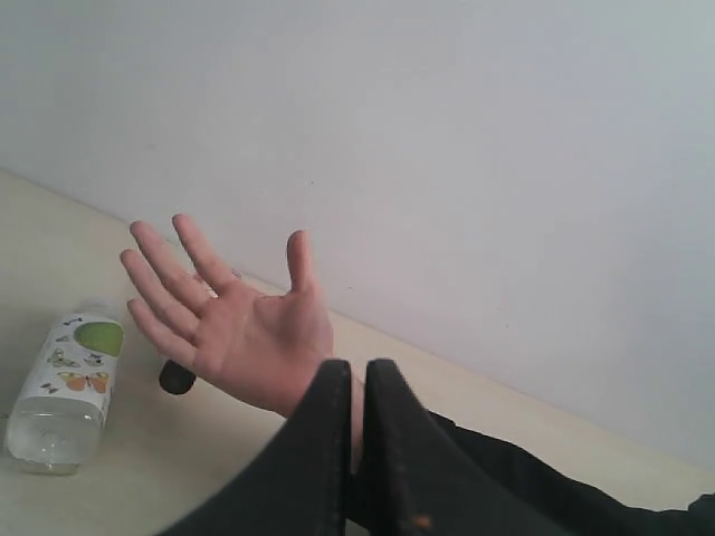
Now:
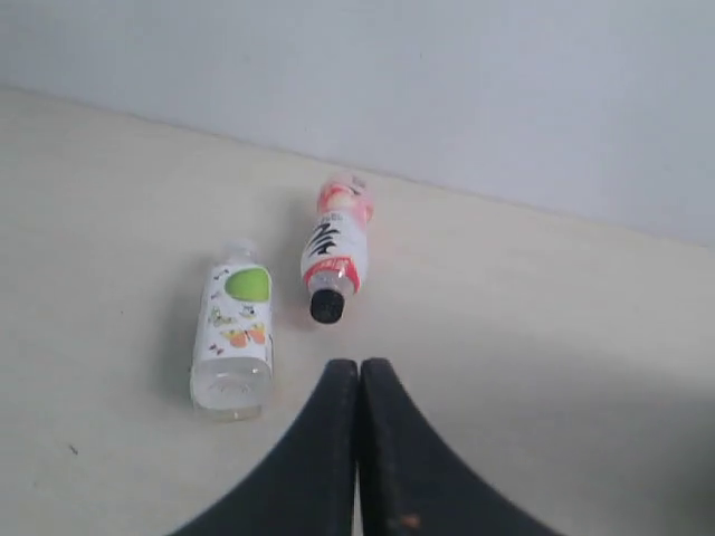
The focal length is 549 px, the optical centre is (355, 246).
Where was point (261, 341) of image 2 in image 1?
[102, 390]
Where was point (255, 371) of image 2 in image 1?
[87, 417]
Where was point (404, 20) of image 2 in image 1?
[305, 143]
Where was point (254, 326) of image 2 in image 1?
[97, 374]
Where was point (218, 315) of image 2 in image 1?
[60, 357]
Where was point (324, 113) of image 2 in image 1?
[215, 206]
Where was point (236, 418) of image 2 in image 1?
[48, 472]
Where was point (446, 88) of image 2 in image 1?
[330, 207]
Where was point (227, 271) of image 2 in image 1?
[80, 320]
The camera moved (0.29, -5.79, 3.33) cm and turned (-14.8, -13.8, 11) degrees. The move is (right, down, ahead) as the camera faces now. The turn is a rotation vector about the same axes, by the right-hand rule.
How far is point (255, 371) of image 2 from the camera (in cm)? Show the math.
Same point in image 1: (87, 417)
Lens distortion: small
With the camera's turn undone = (87, 417) rotated by (14.8, 13.8, -11) degrees = (264, 293)
Shift in y = 293 - 371 = -78 px
Pixels from centre = 293 - 246 = 47 px
Depth = (focal length * move down - pixels from centre * move ahead) / shift = (549 * (-5.79) - 47 * 3.33) / (-78) = (-3178.71 - 156.51) / (-78) = -3335.22 / (-78) = 42.8 cm
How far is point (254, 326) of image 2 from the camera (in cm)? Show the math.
Same point in image 1: (97, 374)
Lens distortion: small
With the camera's turn undone = (97, 374) rotated by (14.8, 13.8, -11) degrees = (263, 256)
Shift in y = 256 - 326 = -70 px
Pixels from centre = 256 - 246 = 10 px
Depth = (focal length * move down - pixels from centre * move ahead) / shift = (549 * (-5.79) - 10 * 3.33) / (-70) = (-3178.71 - 33.3) / (-70) = -3212.01 / (-70) = 45.9 cm
